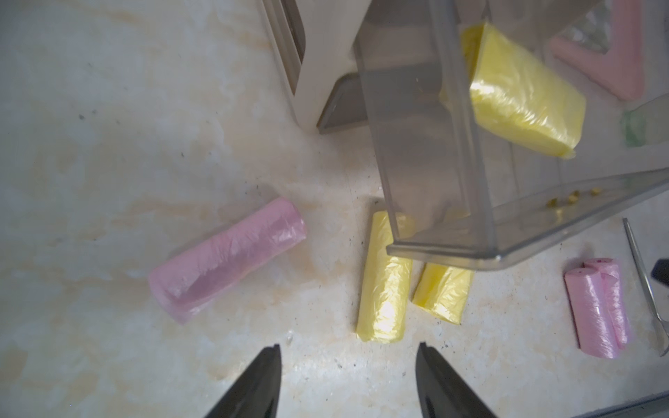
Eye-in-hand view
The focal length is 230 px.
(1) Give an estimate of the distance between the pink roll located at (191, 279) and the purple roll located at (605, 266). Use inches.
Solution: 17.9 inches
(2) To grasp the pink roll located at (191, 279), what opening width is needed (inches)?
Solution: 1.2 inches
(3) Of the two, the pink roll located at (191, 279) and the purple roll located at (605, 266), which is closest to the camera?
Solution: the pink roll
